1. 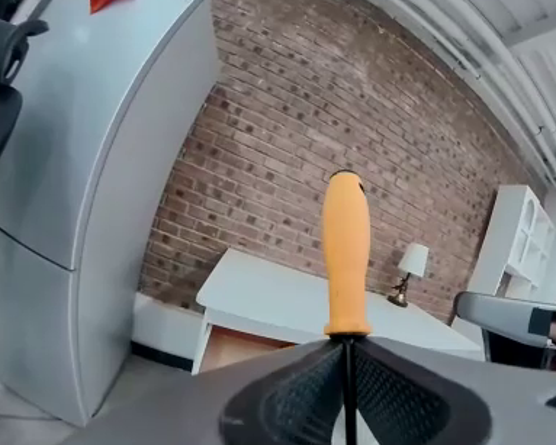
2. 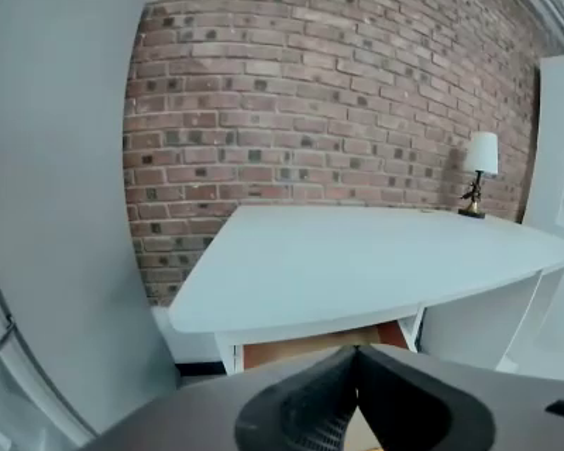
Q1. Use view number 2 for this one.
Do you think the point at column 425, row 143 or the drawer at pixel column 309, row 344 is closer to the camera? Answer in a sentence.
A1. That's the drawer at pixel column 309, row 344.

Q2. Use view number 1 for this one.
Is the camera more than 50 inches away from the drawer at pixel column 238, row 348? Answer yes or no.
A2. no

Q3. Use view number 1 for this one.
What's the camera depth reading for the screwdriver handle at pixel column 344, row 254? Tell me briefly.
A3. Estimated at 4.1 inches.

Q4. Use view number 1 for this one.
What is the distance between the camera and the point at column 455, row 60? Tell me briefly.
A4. Maybe 43.2 inches.

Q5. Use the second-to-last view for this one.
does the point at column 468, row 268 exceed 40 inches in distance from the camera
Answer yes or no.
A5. yes

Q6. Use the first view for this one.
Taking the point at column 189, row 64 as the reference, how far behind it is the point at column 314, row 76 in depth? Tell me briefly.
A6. Around 16.2 inches deeper.

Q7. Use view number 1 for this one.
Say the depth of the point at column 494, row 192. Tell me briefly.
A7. 51.4 inches from the camera.

